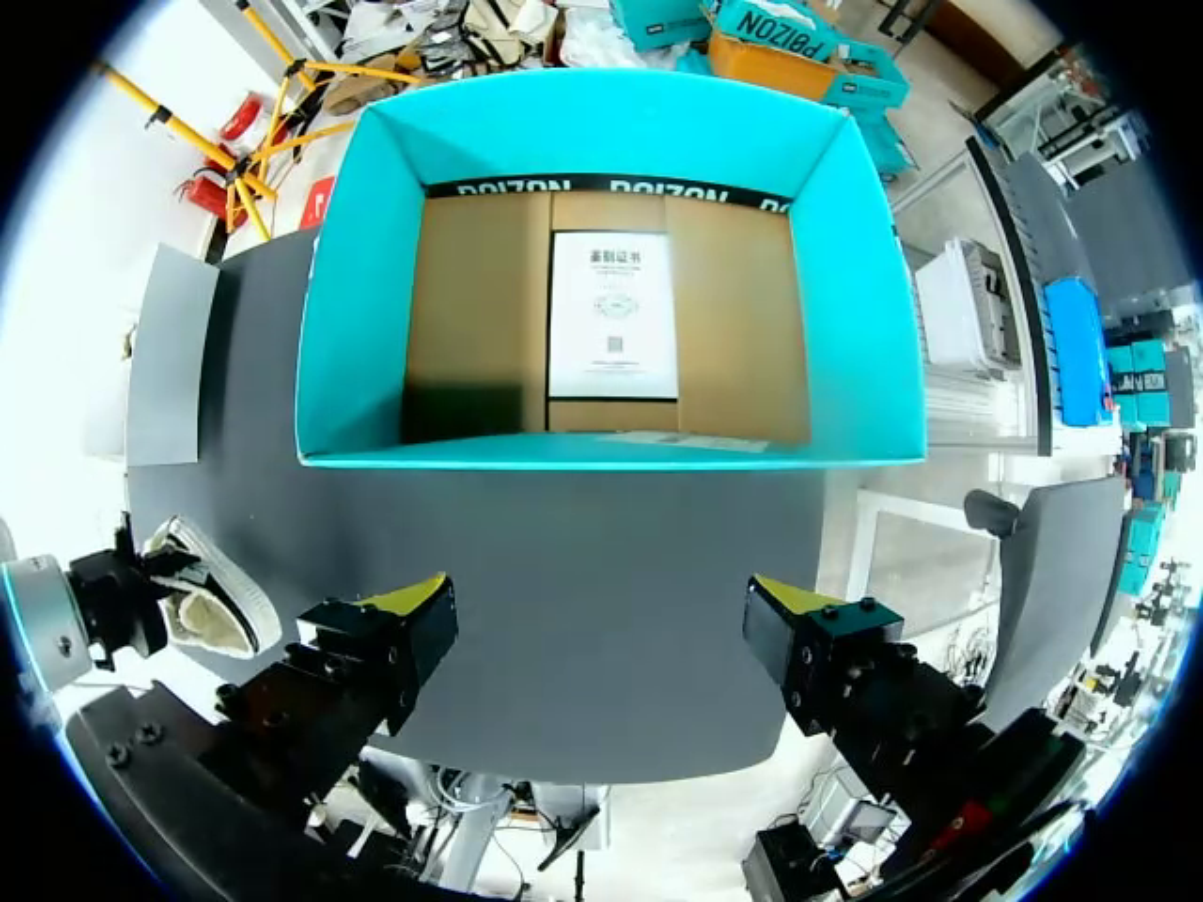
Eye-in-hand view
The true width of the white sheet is 113 millimeters.
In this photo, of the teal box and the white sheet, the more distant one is the white sheet.
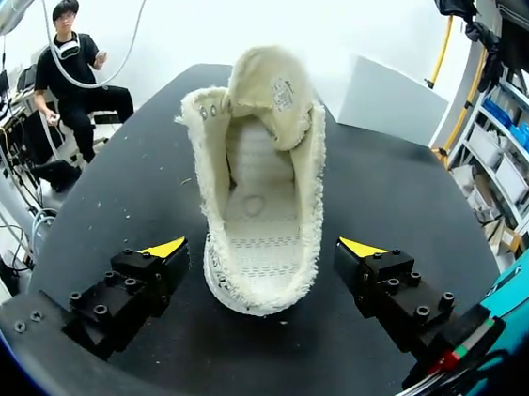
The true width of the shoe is 77 millimeters.
